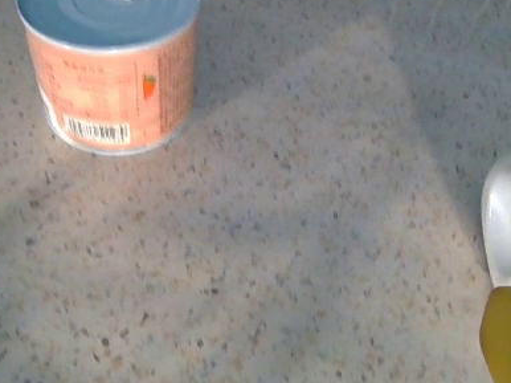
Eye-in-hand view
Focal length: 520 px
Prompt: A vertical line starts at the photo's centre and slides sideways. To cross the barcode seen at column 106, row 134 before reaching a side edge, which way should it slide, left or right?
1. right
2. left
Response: 2. left

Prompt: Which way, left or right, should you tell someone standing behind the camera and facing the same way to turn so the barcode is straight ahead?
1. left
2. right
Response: 1. left

